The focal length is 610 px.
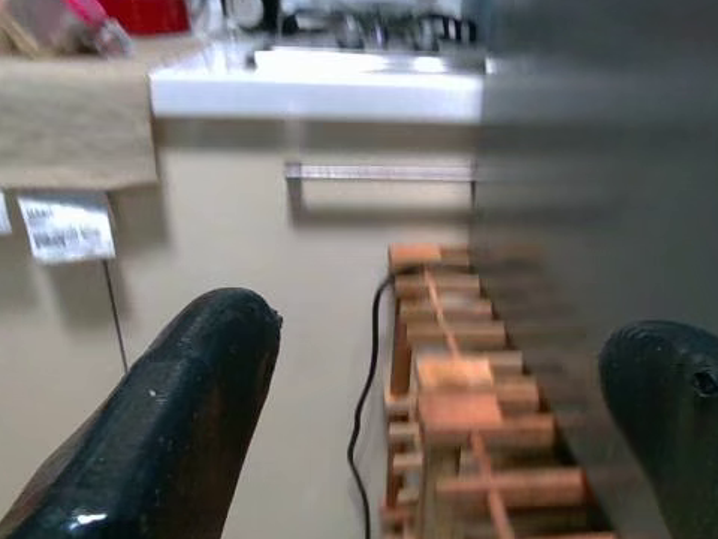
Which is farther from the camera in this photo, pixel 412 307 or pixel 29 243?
pixel 29 243

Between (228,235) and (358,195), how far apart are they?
0.136 m

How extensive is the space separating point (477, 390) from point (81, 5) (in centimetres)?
50.5

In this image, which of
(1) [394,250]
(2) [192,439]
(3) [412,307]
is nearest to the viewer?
(2) [192,439]

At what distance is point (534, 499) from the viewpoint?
0.318 metres

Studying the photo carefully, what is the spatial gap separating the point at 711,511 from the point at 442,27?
0.877 m

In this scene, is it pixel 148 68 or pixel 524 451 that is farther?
pixel 148 68

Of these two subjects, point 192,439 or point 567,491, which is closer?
point 192,439

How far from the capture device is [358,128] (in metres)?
0.565

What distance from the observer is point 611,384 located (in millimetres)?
99

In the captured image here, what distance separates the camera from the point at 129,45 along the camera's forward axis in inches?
25.22

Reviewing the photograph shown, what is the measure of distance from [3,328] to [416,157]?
46.2cm

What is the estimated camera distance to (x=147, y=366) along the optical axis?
0.239ft

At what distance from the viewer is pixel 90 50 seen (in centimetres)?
60.1

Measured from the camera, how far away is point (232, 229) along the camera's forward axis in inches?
23.79

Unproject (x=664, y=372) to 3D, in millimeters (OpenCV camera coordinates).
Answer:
(43, 14, 82)

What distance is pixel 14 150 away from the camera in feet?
1.787

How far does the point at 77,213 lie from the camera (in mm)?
566

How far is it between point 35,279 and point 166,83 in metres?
0.246

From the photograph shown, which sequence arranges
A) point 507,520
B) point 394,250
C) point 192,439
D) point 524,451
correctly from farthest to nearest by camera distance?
point 394,250 > point 524,451 > point 507,520 > point 192,439

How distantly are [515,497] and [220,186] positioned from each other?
0.401 m

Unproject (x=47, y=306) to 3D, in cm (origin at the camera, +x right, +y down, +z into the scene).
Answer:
(-32.1, 3.8, 63.5)

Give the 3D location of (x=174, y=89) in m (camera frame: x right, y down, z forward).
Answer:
(-0.164, -0.159, 0.546)
